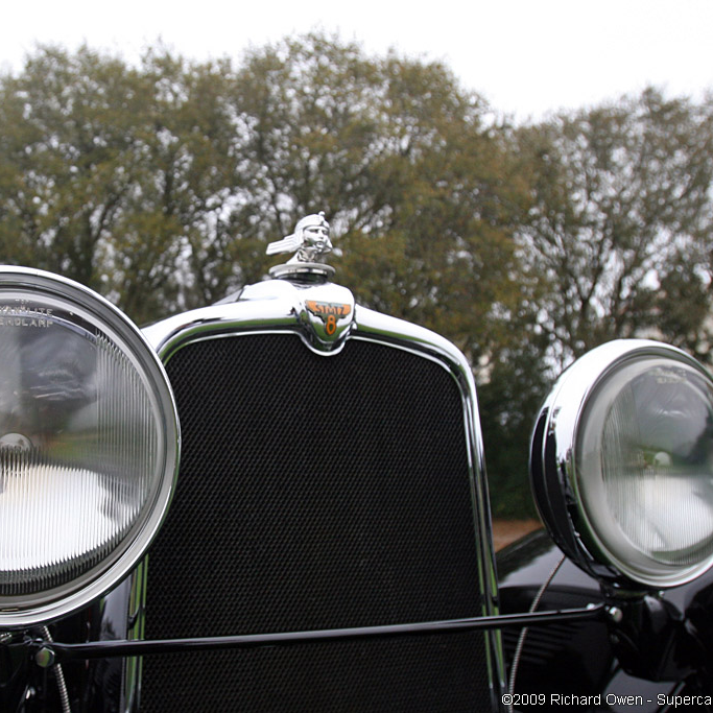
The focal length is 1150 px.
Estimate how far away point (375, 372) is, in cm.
128.6
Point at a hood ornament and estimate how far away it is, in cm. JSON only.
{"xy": [305, 250], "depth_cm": 131.1}
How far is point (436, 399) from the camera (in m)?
1.329
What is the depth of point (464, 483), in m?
1.326
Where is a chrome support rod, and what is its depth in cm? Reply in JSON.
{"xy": [306, 638], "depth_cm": 105.8}
